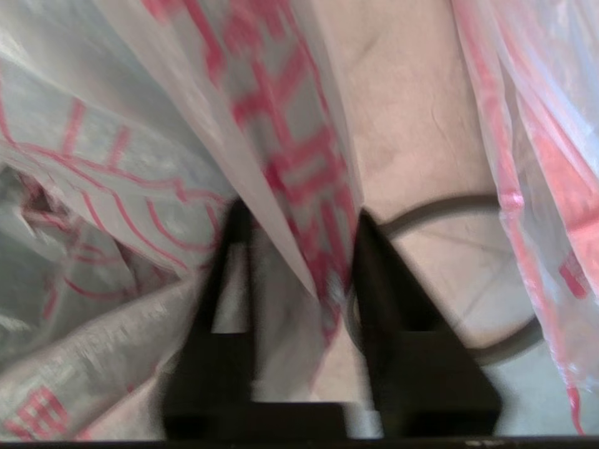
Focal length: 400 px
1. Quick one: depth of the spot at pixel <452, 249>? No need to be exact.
17 inches
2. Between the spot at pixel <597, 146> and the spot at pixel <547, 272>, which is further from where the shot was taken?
the spot at pixel <547, 272>
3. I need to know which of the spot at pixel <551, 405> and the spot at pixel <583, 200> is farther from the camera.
the spot at pixel <551, 405>
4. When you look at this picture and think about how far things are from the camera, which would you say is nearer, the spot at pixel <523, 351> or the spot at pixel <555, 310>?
the spot at pixel <555, 310>
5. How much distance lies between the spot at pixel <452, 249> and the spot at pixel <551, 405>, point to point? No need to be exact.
13 inches
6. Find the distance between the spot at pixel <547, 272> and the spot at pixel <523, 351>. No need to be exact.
8 inches
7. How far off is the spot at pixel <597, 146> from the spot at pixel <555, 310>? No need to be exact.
7 inches
